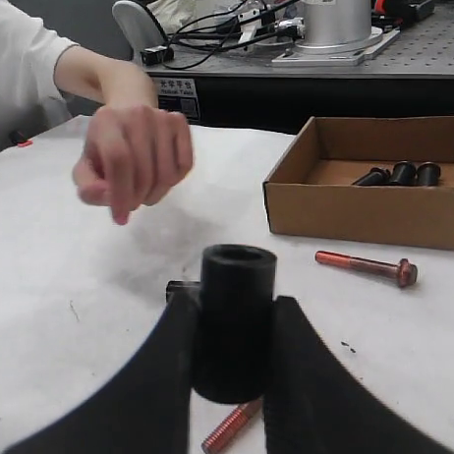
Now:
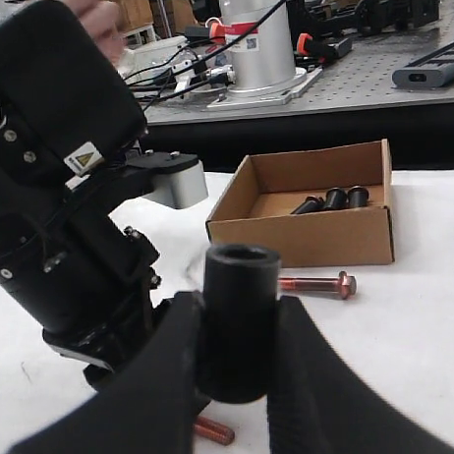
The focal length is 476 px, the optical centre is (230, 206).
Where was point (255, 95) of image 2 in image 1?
[325, 53]
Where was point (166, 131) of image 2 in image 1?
[226, 83]
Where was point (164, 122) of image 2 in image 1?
[225, 73]
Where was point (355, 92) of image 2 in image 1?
[436, 59]
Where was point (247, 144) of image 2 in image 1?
[312, 105]
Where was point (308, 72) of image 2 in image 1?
[384, 32]
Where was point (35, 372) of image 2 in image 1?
[83, 312]
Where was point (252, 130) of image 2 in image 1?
[317, 90]
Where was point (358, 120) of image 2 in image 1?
[436, 90]
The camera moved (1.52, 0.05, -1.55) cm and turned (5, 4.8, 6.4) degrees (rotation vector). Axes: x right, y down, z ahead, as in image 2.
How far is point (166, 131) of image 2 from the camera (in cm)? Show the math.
In image 1: (226, 83)
Lens distortion: small
With the camera's turn undone = (226, 83) rotated by (-5, -4.8, -6.4) degrees = (175, 129)
Disparity in x = 175 - 166 = 9 px, too small to triangulate
Depth by eye ≈ 69.9 cm
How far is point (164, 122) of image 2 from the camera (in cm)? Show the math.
In image 1: (225, 73)
Lens distortion: small
With the camera's turn undone = (225, 73) rotated by (-5, -4.8, -6.4) degrees = (173, 120)
Disparity in x = 173 - 164 = 9 px, too small to triangulate
Depth by eye ≈ 69.5 cm
